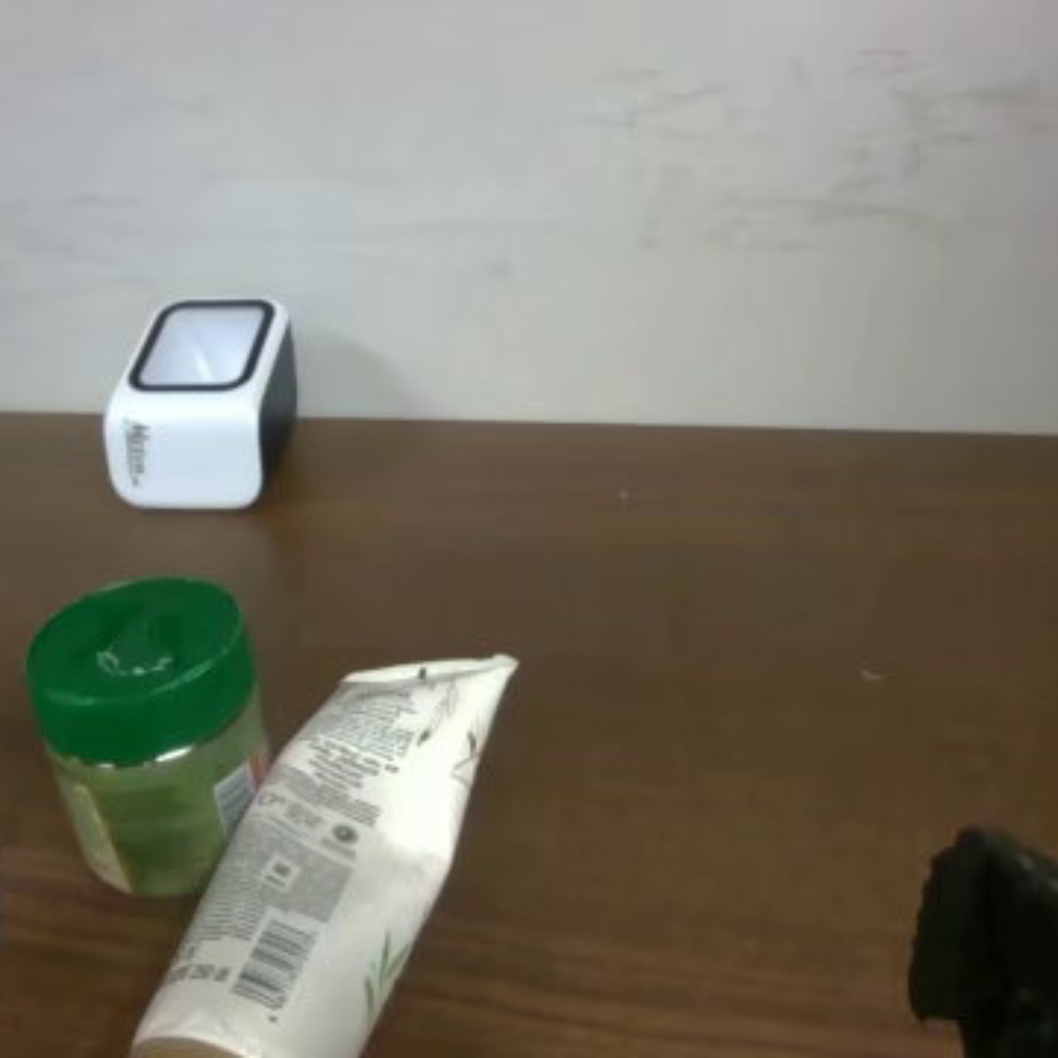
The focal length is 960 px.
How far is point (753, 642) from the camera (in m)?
0.41
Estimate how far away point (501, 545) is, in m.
0.50
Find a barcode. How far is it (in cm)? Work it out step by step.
Location: (283, 944)
Opposite edges: (256, 1001), (292, 927)
Size in pixels = √((292 − 256)² + (1001 − 927)²) = 82 px
Actual size ≈ 2.0 cm
Distance from the camera = focal length × actual size ÷ size in pixels = 960 × 2.0 ÷ 82 = 23.4 cm
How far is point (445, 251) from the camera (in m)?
0.59
